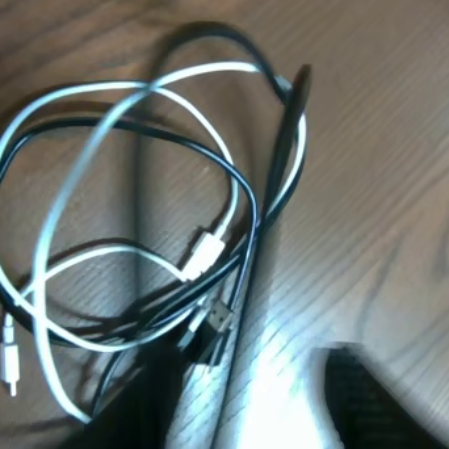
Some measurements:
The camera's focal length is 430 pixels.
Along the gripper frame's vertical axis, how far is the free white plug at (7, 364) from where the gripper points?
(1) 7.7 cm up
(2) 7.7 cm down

2

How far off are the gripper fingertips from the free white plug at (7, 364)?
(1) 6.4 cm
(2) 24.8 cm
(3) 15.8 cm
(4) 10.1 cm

3

